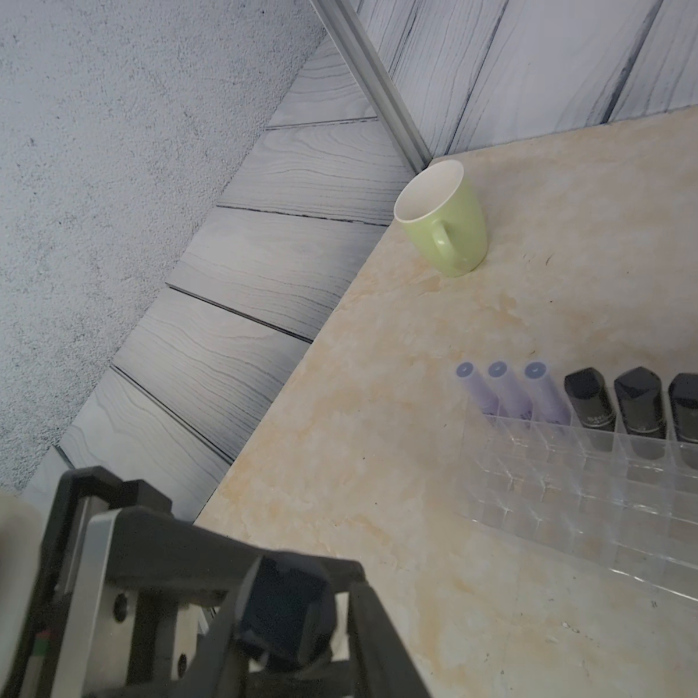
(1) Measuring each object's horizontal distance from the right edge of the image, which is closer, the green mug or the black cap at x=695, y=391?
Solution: the black cap
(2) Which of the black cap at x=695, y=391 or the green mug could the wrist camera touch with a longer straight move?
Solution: the green mug
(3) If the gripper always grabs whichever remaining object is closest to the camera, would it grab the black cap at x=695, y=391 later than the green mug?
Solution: no
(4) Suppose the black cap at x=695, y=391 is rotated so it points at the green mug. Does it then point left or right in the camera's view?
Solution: left
